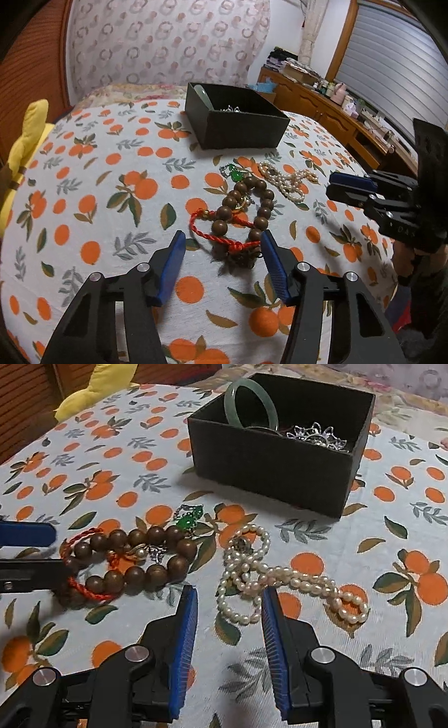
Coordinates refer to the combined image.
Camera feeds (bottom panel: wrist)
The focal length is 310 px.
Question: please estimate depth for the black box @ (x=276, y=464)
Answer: Approx. 0.207 m.

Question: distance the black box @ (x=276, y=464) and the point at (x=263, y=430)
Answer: Approx. 0.081 m.

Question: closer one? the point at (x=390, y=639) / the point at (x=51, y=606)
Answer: The point at (x=390, y=639).

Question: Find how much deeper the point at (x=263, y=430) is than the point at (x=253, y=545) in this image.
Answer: Approx. 0.064 m.

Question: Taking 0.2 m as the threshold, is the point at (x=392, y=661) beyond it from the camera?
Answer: No.

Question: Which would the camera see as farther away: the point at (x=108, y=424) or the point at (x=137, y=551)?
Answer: The point at (x=108, y=424).

